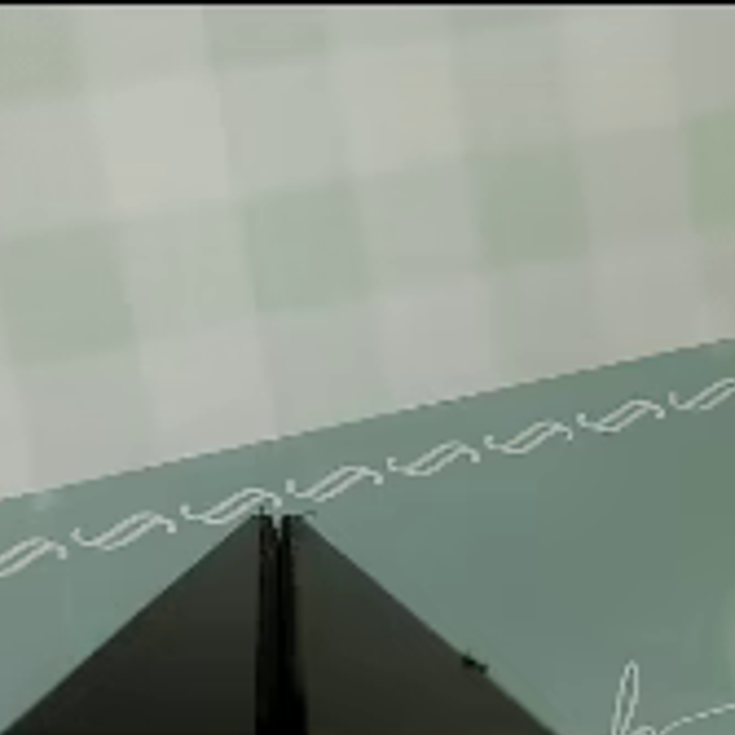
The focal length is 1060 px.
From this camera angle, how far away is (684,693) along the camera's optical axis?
39.1 centimetres

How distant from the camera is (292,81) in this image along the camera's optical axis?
33.5 centimetres

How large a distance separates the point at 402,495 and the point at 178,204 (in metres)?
0.121

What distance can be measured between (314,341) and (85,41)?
11.6cm

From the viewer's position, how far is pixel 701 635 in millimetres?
391

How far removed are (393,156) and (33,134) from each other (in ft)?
0.374

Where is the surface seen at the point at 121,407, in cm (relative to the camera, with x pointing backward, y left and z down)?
(-32.8, 7.7, 1.2)

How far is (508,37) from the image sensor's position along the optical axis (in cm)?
35.4

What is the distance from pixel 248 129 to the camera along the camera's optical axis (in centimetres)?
33.2

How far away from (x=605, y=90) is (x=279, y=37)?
0.370ft

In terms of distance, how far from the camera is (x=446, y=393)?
1.177ft

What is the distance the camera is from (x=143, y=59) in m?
0.322

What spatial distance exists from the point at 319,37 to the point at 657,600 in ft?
0.748

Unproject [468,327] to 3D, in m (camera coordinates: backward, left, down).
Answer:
(-0.359, -0.034, -0.013)

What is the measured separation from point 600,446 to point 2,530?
0.667ft

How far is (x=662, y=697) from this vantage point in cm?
38.8

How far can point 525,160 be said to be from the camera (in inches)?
14.15

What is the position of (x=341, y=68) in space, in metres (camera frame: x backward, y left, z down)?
(-0.339, 0.008, -0.095)
